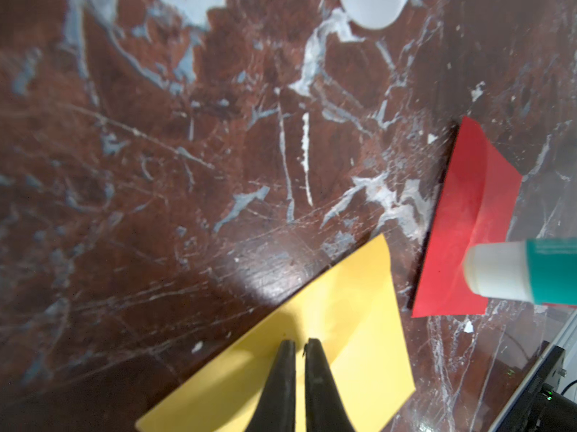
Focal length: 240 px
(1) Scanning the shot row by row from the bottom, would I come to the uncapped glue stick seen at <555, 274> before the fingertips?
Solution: no
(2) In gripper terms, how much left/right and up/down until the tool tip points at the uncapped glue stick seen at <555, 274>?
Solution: 8.7cm to the right; 3.4cm up
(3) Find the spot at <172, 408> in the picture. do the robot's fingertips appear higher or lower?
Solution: higher
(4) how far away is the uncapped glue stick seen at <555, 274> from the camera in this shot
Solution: 8.2cm
